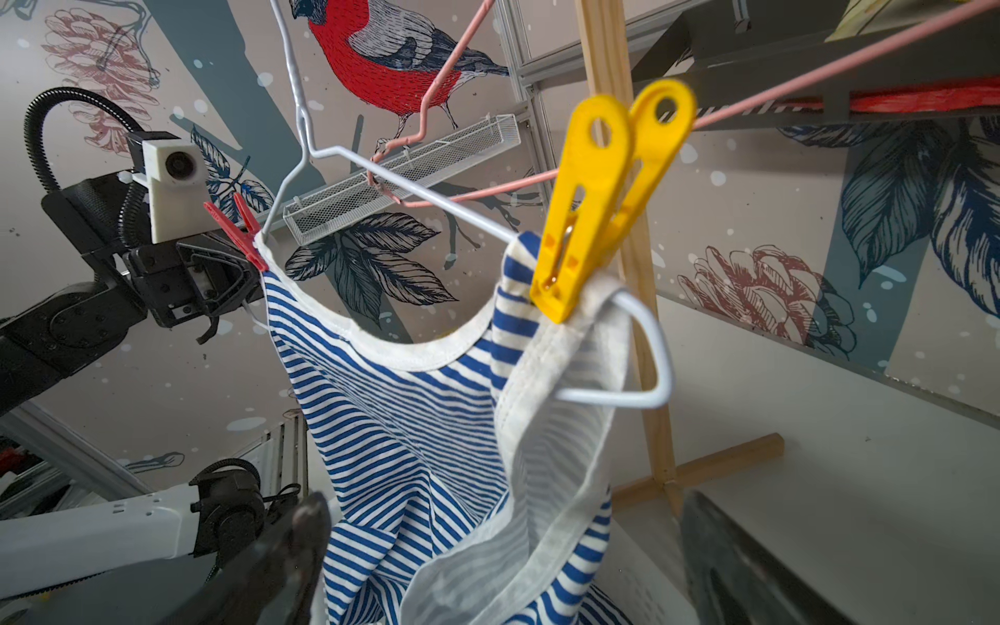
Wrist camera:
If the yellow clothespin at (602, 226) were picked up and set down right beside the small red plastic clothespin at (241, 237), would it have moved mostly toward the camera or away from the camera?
away from the camera
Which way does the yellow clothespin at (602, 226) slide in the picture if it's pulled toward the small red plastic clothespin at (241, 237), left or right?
left
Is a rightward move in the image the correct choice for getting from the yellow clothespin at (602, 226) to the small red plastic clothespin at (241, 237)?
no
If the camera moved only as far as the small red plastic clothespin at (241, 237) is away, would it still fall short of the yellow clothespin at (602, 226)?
no
